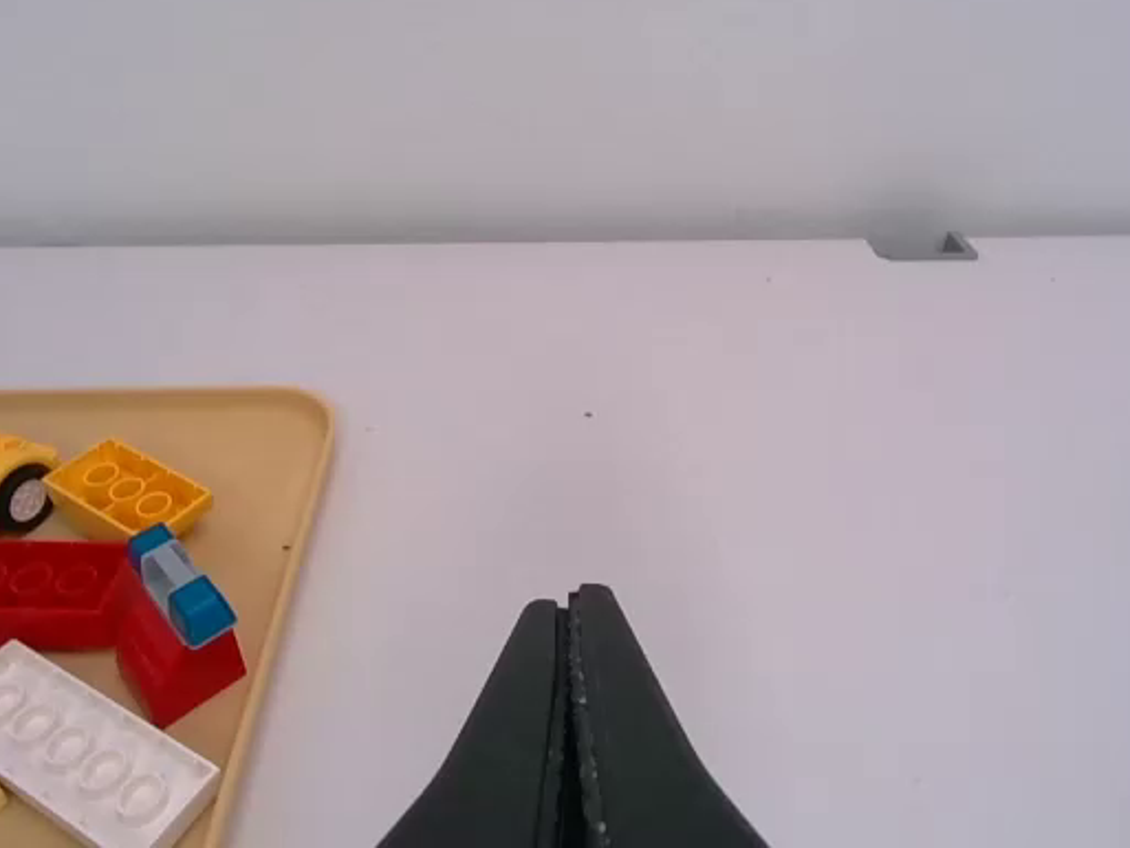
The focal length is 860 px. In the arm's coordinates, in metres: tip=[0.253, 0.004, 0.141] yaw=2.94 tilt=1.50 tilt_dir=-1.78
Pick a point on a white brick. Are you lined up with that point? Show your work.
White brick: at (73, 749)
Spot straight below the gripper: below the image
Offset right in the image ≈ -0.147 m
Offset up in the image ≈ 0.092 m
Image right, in the arm's axes = (cos(yaw), sin(yaw)) = (cos(2.94), sin(2.94)) = (-0.980, 0.200)
Image up, in the arm's axes = (-sin(yaw), cos(yaw)) = (-0.200, -0.980)
Move = offset right · image right + offset up · image up = -0.147 · (-0.980, 0.200) + 0.092 · (-0.200, -0.980) = (0.126, -0.120) m
New position = tip + move = (0.253, 0.004) + (0.126, -0.120) = (0.379, -0.116) m
Distance to move = √(0.126² + (-0.120)²) = 0.174 m
Lined up (within 0.02 m)? 0.174 ≥ 0.02, so no
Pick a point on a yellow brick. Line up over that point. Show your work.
Yellow brick: at (128, 487)
Spot straight below the gripper: below the image
Offset right in the image ≈ -0.173 m
Offset up in the image ≈ 0.197 m
Image right, in the arm's axes = (cos(yaw), sin(yaw)) = (cos(2.94), sin(2.94)) = (-0.980, 0.200)
Image up, in the arm's axes = (-sin(yaw), cos(yaw)) = (-0.200, -0.980)
Move = offset right · image right + offset up · image up = -0.173 · (-0.980, 0.200) + 0.197 · (-0.200, -0.980) = (0.130, -0.228) m
New position = tip + move = (0.253, 0.004) + (0.130, -0.228) = (0.383, -0.224) m
Distance to move = √(0.130² + (-0.228)²) = 0.262 m
Lined up already (within 0.02 m)? 0.262 ≥ 0.02, so no
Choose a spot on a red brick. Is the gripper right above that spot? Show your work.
Red brick: at (29, 589)
Spot straight below the gripper: below the image
Offset right in the image ≈ -0.187 m
Offset up in the image ≈ 0.147 m
Image right, in the arm's axes = (cos(yaw), sin(yaw)) = (cos(2.94), sin(2.94)) = (-0.980, 0.200)
Image up, in the arm's axes = (-sin(yaw), cos(yaw)) = (-0.200, -0.980)
Move = offset right · image right + offset up · image up = -0.187 · (-0.980, 0.200) + 0.147 · (-0.200, -0.980) = (0.154, -0.181) m
New position = tip + move = (0.253, 0.004) + (0.154, -0.181) = (0.407, -0.177) m
Distance to move = √(0.154² + (-0.181)²) = 0.238 m
Lined up (within 0.02 m)? 0.238 ≥ 0.02, so no
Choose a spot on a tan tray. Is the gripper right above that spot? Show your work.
Tan tray: at (261, 441)
Spot straight below the gripper: below the image
Offset right in the image ≈ -0.139 m
Offset up in the image ≈ 0.248 m
Image right, in the arm's axes = (cos(yaw), sin(yaw)) = (cos(2.94), sin(2.94)) = (-0.980, 0.200)
Image up, in the arm's axes = (-sin(yaw), cos(yaw)) = (-0.200, -0.980)
Move = offset right · image right + offset up · image up = -0.139 · (-0.980, 0.200) + 0.248 · (-0.200, -0.980) = (0.087, -0.271) m
New position = tip + move = (0.253, 0.004) + (0.087, -0.271) = (0.340, -0.267) m
Distance to move = √(0.087² + (-0.271)²) = 0.285 m
Lined up (within 0.02 m)? 0.285 ≥ 0.02, so no
